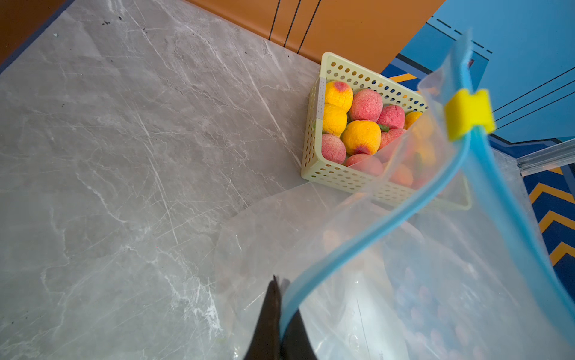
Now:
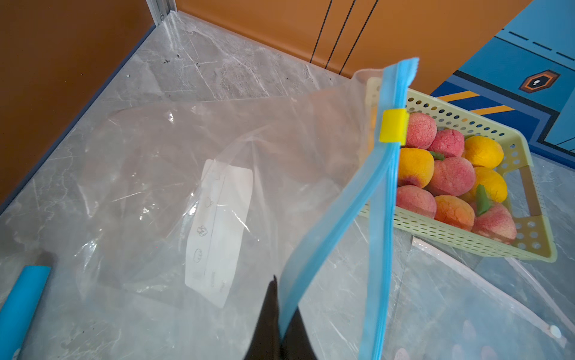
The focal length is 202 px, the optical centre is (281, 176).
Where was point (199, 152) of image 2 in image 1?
[151, 123]
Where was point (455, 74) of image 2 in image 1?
[397, 57]
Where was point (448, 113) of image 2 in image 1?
[392, 90]
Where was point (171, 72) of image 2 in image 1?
[112, 36]
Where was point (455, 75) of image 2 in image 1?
[397, 58]
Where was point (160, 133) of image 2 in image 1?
[101, 101]
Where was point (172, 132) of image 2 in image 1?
[118, 101]
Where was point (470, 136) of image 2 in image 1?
[410, 111]
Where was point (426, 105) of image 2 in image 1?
[374, 82]
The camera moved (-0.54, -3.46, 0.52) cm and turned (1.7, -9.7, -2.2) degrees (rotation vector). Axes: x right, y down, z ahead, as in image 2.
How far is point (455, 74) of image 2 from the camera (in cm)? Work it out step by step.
Match in image 1: (397, 57)
Lens distortion: small, but non-square pixels can throw off triangulation
Depth by eye ~ 40.5 cm
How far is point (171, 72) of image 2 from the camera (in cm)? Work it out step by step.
Match in image 1: (112, 36)
Lens distortion: small, but non-square pixels can throw off triangulation
Depth by eye ~ 36.6 cm
